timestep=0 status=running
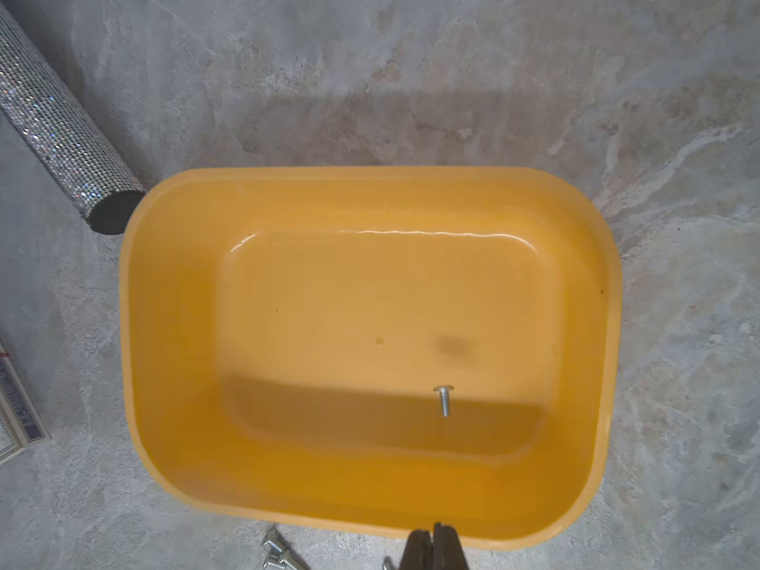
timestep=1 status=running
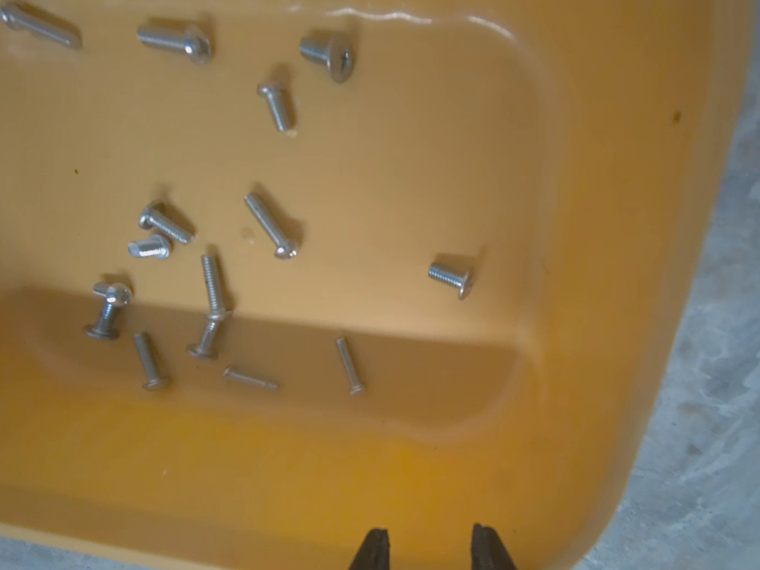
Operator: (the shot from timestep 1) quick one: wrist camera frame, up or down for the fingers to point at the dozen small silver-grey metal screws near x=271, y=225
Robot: up
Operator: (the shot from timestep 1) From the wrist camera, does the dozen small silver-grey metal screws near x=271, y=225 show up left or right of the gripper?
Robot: left
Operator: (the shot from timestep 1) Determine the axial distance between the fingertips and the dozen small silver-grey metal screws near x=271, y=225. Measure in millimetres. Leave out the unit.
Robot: 75
